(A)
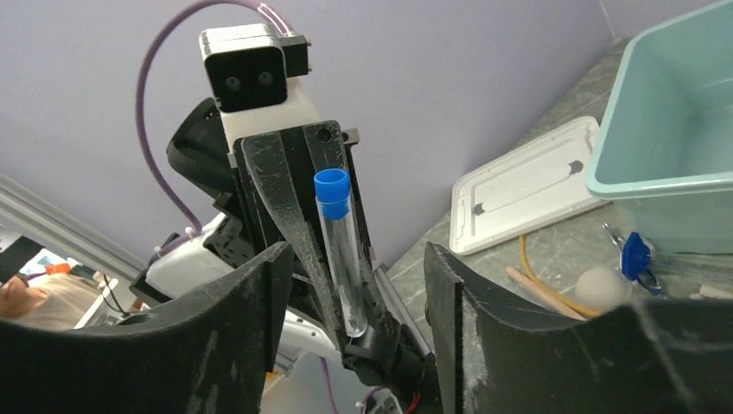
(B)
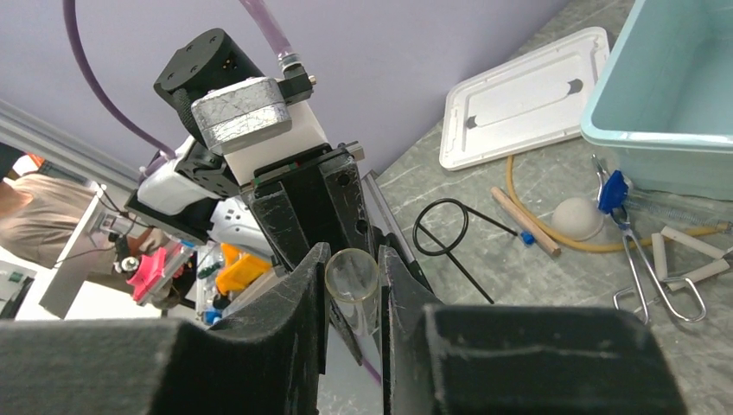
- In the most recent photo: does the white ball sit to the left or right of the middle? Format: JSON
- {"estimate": "right"}
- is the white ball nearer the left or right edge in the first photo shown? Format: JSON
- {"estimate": "right"}
